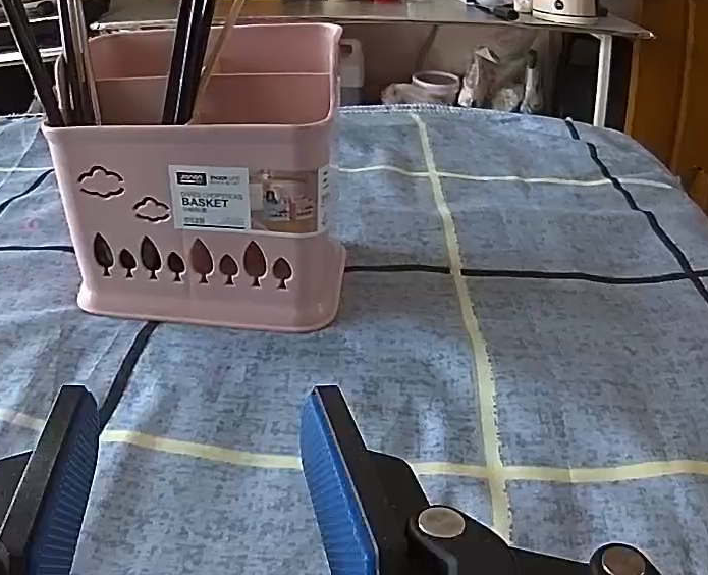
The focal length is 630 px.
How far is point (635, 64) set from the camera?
4.276 ft

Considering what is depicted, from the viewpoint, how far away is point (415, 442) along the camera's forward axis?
25.8 centimetres

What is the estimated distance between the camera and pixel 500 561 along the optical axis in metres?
0.08

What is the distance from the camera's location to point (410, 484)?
96 mm

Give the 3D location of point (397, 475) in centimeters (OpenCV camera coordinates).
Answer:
(0.8, 3.0, 9.8)

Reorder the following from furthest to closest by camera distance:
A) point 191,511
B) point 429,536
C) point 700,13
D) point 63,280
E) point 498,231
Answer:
1. point 700,13
2. point 498,231
3. point 63,280
4. point 191,511
5. point 429,536

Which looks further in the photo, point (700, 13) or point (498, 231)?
point (700, 13)

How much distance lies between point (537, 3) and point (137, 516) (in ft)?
4.22

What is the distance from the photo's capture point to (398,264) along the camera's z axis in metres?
0.38

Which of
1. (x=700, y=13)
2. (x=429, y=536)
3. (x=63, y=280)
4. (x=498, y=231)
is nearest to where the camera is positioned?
(x=429, y=536)

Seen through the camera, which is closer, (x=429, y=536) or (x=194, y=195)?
(x=429, y=536)

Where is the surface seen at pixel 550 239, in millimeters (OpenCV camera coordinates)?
(133, -30, 406)

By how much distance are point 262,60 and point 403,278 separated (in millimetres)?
149

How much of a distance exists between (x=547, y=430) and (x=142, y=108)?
258mm

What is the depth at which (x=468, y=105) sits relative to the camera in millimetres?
1535

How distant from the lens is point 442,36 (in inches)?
62.13

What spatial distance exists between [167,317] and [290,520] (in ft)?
0.49

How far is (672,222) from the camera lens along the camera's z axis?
42.9 centimetres

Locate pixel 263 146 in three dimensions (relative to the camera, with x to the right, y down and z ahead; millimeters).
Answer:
(-40, -63, 274)

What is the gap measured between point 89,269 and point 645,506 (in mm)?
300

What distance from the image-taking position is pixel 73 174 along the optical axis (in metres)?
0.29

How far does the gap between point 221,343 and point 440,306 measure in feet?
0.39

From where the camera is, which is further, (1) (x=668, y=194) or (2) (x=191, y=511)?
(1) (x=668, y=194)
